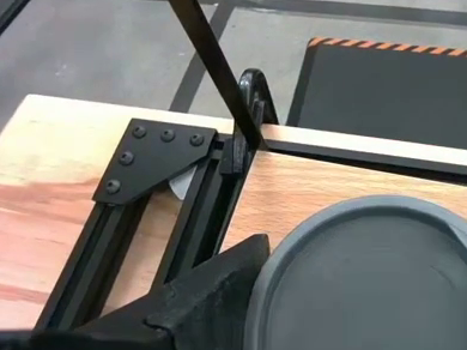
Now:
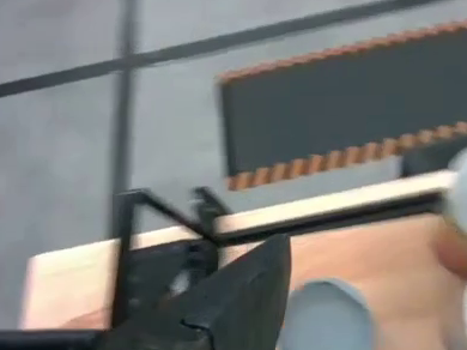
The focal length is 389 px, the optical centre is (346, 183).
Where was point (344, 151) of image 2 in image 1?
hidden
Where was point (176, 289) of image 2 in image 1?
[179, 189]
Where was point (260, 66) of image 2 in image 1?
[356, 42]
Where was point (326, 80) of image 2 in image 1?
[418, 77]
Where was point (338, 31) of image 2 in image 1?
[447, 33]
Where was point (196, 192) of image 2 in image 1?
[252, 72]
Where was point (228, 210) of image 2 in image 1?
[282, 121]
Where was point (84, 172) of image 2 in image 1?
[151, 86]
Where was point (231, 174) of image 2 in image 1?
hidden
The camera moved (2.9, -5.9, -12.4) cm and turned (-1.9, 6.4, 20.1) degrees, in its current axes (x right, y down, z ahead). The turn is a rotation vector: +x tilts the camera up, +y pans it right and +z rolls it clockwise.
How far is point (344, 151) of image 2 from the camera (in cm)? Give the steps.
Same point in image 1: hidden, so can't triangulate
Depth by eye ≈ 133.7 cm
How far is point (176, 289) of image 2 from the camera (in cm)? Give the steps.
Same point in image 1: (179, 189)
Lens distortion: small
Corrected for the turn = (179, 189) rotated by (1.9, -6.4, -20.1) degrees = (137, 244)
Disparity in y = 244 - 289 = -45 px
Pixels from centre = 244 - 183 = 61 px
Depth = (focal length · move down - pixels from centre · move ahead) / disparity = (389 · (-5.9) - 61 · (-12.4)) / (-45) = (-2295.1 - (-756.4)) / (-45) = -1538.7 / (-45) = 34.2 cm
